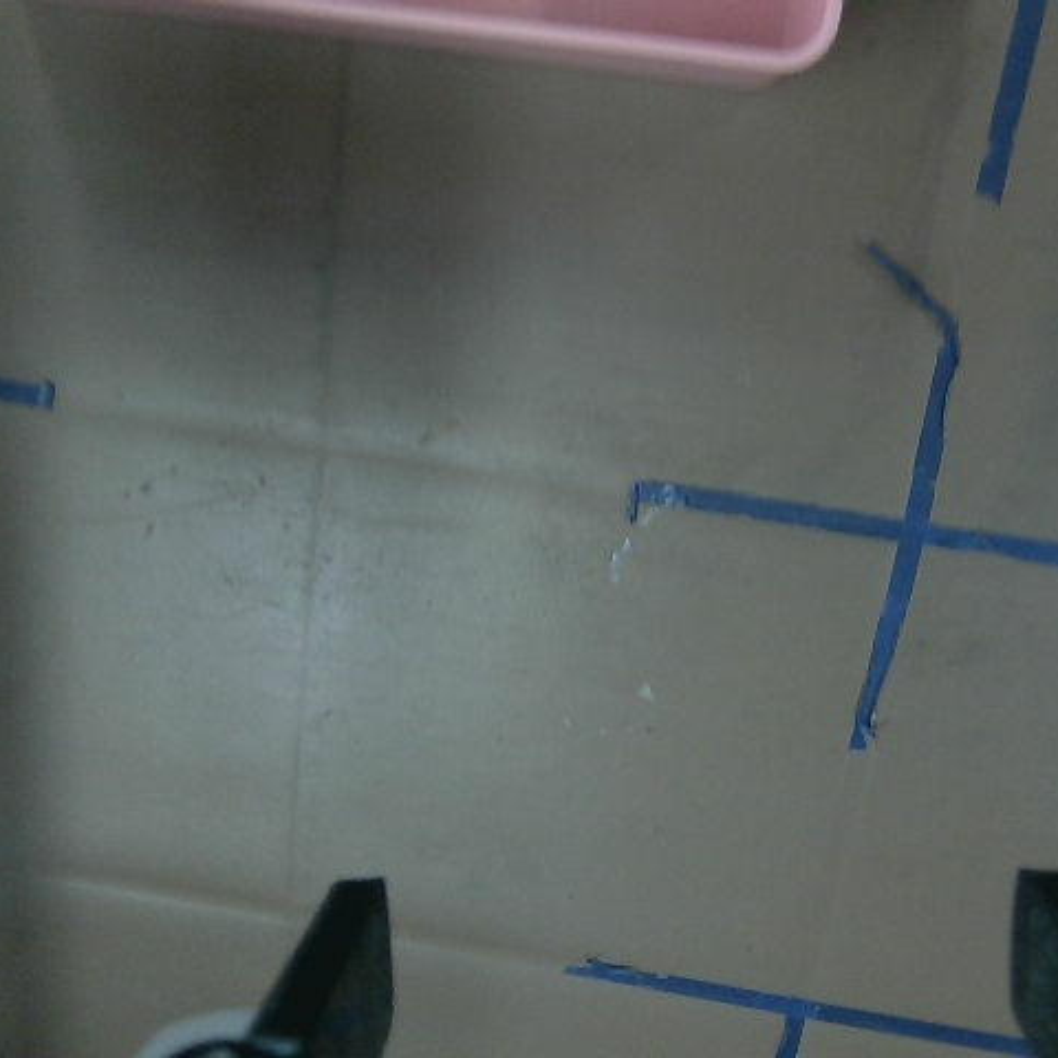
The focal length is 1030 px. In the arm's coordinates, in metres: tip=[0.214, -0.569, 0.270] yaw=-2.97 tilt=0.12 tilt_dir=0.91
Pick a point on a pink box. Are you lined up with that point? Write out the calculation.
Pink box: at (642, 42)
Going straight down, the gripper lands at: (707, 539)
Gap right in the picture ≈ -0.016 m
Gap up in the picture ≈ 0.168 m
Picture right, in the arm's axes = (cos(yaw), sin(yaw)) = (cos(-2.97), sin(-2.97)) = (-0.985, -0.171)
Picture up, in the arm's axes = (-sin(yaw), cos(yaw)) = (0.171, -0.985)
Move = gap right * picture right + gap up * picture up = -0.016 * (-0.985, -0.171) + 0.168 * (0.171, -0.985) = (0.044, -0.163) m
Target = tip + move = (0.214, -0.569) + (0.044, -0.163) = (0.258, -0.732) m
Length of the move = sqrt(0.044^2 + (-0.163)^2) = 0.169 m
Lined up (within 0.02 m)? 0.169 >= 0.02, so no
